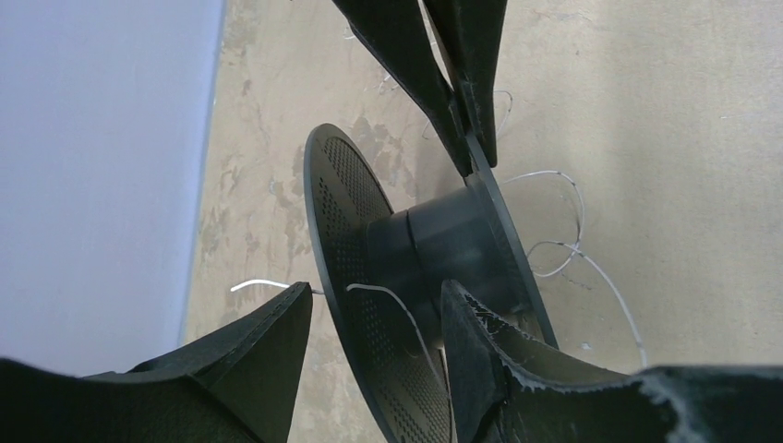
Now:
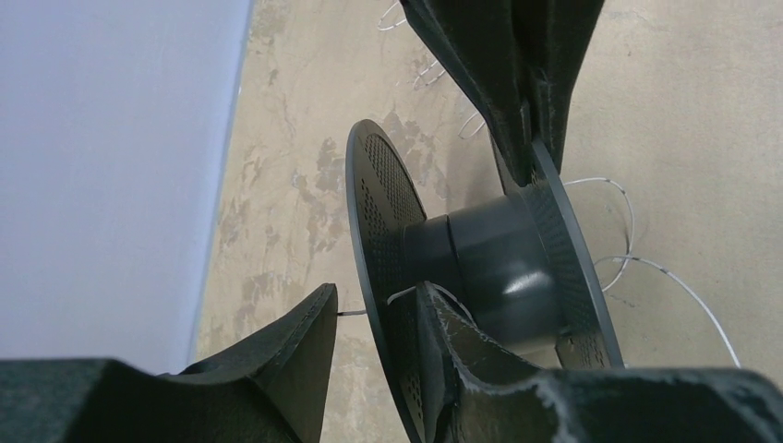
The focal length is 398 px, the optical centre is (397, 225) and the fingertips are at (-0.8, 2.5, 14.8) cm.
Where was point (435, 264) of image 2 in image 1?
[396, 256]
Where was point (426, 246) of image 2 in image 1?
[389, 240]
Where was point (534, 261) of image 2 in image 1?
[487, 249]
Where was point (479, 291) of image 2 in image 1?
[437, 279]
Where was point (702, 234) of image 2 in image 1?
[648, 218]
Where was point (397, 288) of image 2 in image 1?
[353, 280]
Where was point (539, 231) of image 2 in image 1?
[489, 221]
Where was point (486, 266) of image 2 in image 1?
[443, 256]
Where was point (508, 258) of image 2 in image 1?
[463, 248]
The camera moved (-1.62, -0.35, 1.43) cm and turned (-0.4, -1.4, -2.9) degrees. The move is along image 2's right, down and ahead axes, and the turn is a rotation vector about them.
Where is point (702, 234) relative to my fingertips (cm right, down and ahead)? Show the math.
Same point in image 1: (648, 218)
Lens distortion: small
Without the rotation = (648, 218) rotated by (0.4, 1.4, 2.9) degrees = (662, 228)
Parallax in x = 662 - 702 = -40 px
Pixels from centre = 662 - 397 = 265 px
Depth = (focal length * move right - pixels from centre * move ahead) / parallax = (398 * (-1.62) - 265 * 1.43) / (-40) = (-644.76 - 378.95) / (-40) = -1023.71 / (-40) = 25.6 cm
Right of the camera ≈ 19.9 cm
Down from the camera ≈ 0.6 cm
From the fingertips = (right, down, depth) - fingertips = (19.9, 0.6, 25.6) - (-0.8, 2.5, 14.8) = (20.7, -1.9, 10.8) cm
Between the fingers? no
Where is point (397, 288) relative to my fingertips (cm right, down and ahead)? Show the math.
Same point in image 1: (353, 280)
Lens distortion: small
Without the rotation = (353, 280) rotated by (0.4, 1.4, 2.9) degrees = (360, 275)
Parallax in x = 360 - 397 = -37 px
Pixels from centre = 360 - 397 = -37 px
Depth = (focal length * move right - pixels from centre * move ahead) / parallax = (398 * (-1.62) - (-37) * 1.43) / (-37) = (-644.76 - (-52.91)) / (-37) = -591.85 / (-37) = 16.0 cm
Right of the camera = (x - centre x) * depth / focal length = (397 - 397) * 16.0 / 398 = 0.0 cm
Down from the camera = (y - centre y) * depth / focal length = (288 - 225) * 16.0 / 398 = 2.5 cm
From the fingertips = (right, down, depth) - fingertips = (0.0, 2.5, 16.0) - (-0.8, 2.5, 14.8) = (0.8, 0.0, 1.2) cm
Between the fingers? maybe
